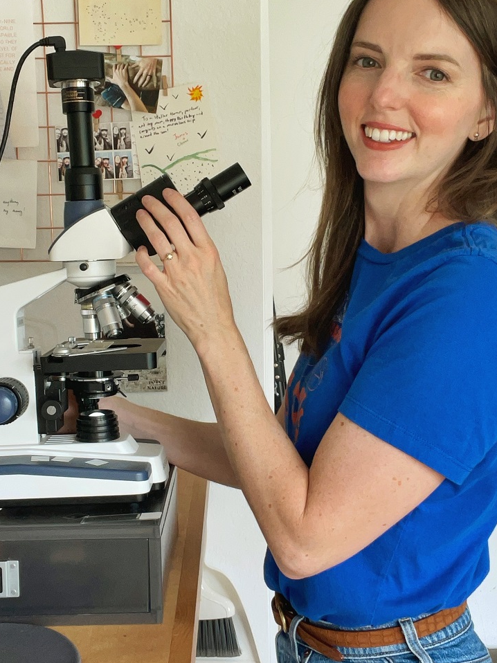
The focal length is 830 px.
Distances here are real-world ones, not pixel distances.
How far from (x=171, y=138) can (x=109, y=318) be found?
60 cm

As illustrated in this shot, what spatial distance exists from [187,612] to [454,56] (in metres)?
0.75

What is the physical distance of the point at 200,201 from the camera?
1.07 m

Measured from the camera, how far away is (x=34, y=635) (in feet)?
3.10

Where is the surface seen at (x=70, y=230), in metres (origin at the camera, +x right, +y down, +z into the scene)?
(-0.23, -0.13, 1.08)

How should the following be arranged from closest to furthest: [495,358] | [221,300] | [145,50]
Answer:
[495,358] < [221,300] < [145,50]

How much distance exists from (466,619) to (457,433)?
1.01 feet

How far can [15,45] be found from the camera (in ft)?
5.09

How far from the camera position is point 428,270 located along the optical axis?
0.91 meters

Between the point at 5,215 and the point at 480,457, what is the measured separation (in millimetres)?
1075

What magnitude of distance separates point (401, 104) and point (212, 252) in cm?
29

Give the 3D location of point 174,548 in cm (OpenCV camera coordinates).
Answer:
(-11, 31, 119)

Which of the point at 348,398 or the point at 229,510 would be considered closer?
the point at 348,398

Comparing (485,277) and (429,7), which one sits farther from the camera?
(429,7)

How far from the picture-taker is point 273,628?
5.86 feet

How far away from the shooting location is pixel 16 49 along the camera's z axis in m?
1.55

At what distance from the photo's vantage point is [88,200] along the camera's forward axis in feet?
3.63

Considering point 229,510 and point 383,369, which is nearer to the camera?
point 383,369

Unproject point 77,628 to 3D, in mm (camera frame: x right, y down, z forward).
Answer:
(-203, 354, 978)

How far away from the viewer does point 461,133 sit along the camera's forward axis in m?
1.04

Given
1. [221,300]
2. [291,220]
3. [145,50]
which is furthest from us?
[291,220]

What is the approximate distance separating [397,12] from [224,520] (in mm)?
1033

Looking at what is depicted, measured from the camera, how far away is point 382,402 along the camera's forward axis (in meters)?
0.82
